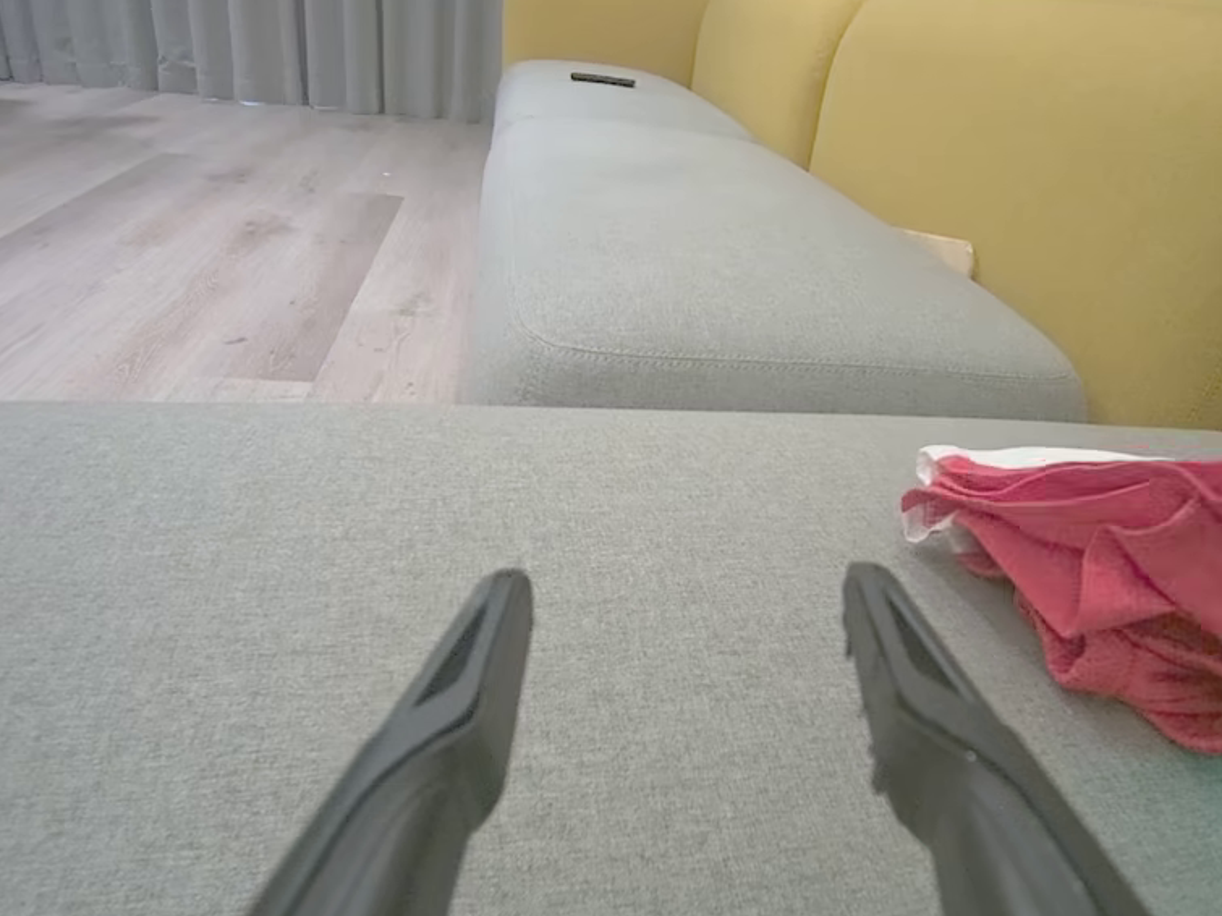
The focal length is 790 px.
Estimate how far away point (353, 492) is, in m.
0.330
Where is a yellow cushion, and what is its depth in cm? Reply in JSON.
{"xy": [780, 15], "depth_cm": 176.2}
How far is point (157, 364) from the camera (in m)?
1.208
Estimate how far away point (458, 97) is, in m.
3.361
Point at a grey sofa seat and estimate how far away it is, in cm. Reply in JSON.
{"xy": [46, 627], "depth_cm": 24.6}
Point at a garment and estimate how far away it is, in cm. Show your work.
Position in the image: (1196, 614)
Edge pixels: (1193, 748), (1202, 461)
Size in pixels = √((1202 - 1193)² + (748 - 461)²) = 287 px
Real size ≈ 10.0 cm
Depth = focal length × real size / size in pixels = 790 × 10.0 / 287 = 27.5 cm
